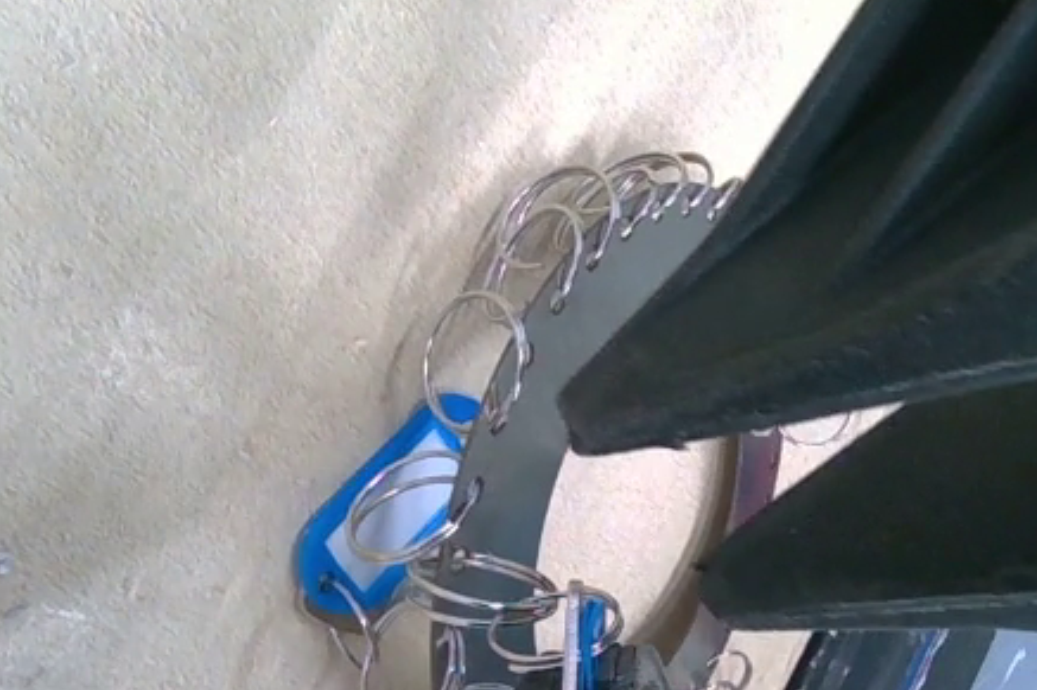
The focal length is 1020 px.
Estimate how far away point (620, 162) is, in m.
0.211
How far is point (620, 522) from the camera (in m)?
0.239
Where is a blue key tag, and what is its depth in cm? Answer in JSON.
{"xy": [392, 492], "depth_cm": 18.8}
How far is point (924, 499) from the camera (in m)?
0.136
